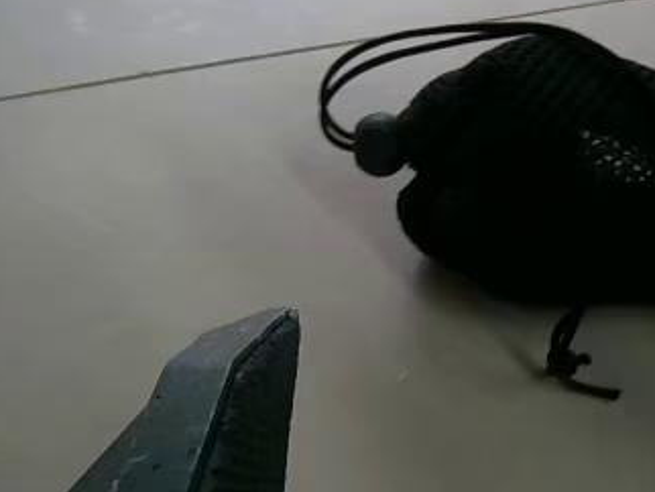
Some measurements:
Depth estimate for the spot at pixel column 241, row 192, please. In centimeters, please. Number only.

22.1

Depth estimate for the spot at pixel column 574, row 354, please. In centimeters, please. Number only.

20.4

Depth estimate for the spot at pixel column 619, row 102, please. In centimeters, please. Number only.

19.7

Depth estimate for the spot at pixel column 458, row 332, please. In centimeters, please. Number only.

20.2

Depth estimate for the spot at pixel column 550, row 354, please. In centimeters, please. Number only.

20.2

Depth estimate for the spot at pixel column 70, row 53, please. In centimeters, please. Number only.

24.7

